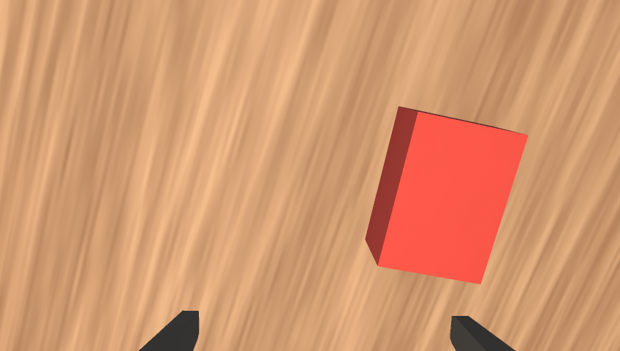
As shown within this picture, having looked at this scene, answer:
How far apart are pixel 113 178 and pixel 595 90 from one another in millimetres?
174

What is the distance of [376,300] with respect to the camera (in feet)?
0.555

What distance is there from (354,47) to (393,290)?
9.2cm

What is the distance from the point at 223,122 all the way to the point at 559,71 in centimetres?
11.9

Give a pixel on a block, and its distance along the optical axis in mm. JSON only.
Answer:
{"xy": [442, 194], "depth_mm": 136}

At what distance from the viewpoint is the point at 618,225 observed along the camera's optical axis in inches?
6.59

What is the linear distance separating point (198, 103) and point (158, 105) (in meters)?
0.014

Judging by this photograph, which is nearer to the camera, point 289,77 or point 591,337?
point 289,77

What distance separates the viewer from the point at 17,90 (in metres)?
0.145

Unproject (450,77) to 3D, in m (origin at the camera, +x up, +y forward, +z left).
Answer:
(0.034, 0.151, -0.049)

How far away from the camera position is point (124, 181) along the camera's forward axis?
0.154m

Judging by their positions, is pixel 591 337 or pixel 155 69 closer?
pixel 155 69

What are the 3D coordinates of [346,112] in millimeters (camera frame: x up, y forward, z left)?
(22, 152, -13)

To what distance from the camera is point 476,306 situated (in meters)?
0.172

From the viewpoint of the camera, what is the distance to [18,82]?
0.144 metres

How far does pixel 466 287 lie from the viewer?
0.170 metres

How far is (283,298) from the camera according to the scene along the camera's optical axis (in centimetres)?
16.7
